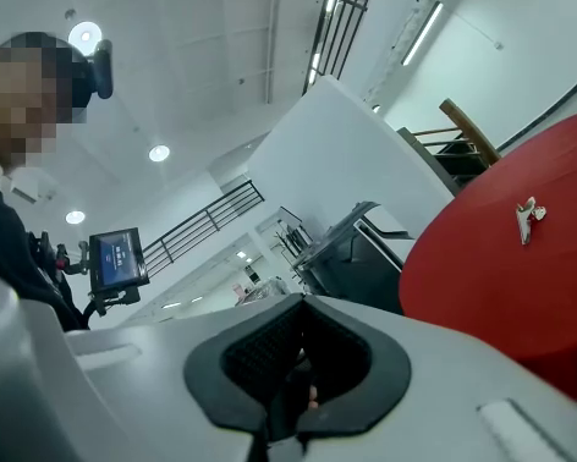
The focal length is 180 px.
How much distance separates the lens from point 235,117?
5.631 metres

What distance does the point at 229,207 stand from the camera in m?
5.533

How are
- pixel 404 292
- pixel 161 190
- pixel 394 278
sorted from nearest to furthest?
pixel 404 292, pixel 394 278, pixel 161 190

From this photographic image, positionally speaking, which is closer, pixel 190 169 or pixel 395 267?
pixel 395 267

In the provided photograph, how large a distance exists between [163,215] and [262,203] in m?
3.315

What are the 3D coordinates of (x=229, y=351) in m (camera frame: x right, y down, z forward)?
(-0.020, 0.040, 0.056)

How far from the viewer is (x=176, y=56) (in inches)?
116.02

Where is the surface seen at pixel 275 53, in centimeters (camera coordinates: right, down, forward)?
(-49.6, -510.1, 393.0)

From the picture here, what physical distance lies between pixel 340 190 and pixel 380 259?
1109mm

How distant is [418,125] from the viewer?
9.799 feet

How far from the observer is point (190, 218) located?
5.441 m

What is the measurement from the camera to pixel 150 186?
5.389 metres

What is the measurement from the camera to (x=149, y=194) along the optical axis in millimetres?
5568

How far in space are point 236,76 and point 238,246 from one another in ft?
16.859

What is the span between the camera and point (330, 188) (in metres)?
2.163

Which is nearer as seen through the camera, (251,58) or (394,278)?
(394,278)

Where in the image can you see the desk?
(573,264)

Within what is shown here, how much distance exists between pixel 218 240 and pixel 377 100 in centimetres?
560.5
